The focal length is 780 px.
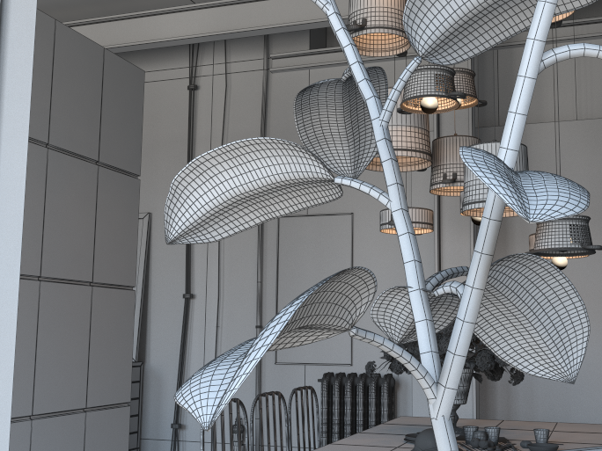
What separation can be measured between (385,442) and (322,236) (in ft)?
11.6

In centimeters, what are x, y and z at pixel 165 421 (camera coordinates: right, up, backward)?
(-124, -181, -728)

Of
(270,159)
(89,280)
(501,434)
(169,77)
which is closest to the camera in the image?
(270,159)

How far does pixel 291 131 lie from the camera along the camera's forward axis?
7.21m

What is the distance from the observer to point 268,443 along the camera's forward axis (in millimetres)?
4041

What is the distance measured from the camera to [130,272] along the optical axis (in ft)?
18.7

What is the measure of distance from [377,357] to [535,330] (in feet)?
20.4

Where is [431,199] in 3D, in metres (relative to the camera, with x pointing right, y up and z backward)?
(1.09, 0.22, -6.47)

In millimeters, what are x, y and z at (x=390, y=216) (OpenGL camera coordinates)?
(523, 51, -4540)

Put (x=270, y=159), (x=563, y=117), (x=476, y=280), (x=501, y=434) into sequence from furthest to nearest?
1. (x=563, y=117)
2. (x=501, y=434)
3. (x=270, y=159)
4. (x=476, y=280)

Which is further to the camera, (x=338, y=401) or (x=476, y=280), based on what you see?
(x=338, y=401)

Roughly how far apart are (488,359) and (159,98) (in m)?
5.03

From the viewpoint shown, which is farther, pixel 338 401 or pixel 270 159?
pixel 338 401

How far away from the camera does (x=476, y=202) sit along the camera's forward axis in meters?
3.34

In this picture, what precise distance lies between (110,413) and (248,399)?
72.3 inches

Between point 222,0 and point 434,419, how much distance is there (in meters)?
6.85

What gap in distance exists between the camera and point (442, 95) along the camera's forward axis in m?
3.71

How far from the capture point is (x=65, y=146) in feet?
16.6

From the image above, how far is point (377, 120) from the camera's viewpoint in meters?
0.46

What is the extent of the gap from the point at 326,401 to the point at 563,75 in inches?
132

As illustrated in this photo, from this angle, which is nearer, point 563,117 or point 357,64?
point 357,64

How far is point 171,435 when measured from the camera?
7.24 metres

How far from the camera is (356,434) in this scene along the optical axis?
3.84 meters
